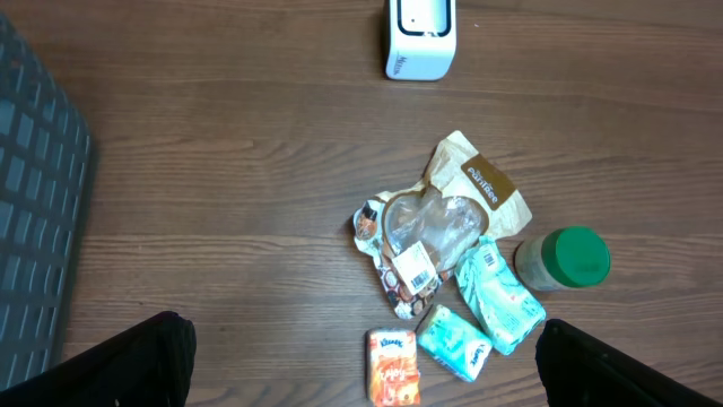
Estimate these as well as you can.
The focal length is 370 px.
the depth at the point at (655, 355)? The point at (655, 355) lies at roughly 460 millimeters from the camera.
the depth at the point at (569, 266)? The point at (569, 266) lies at roughly 387 millimeters from the camera.
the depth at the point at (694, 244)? The point at (694, 244) lies at roughly 515 millimeters from the camera.
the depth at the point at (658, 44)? The point at (658, 44) lies at roughly 622 millimeters from the camera.
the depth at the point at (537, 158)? The point at (537, 158) lies at roughly 519 millimeters from the camera.
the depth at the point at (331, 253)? The point at (331, 253) lies at roughly 438 millimeters from the camera.
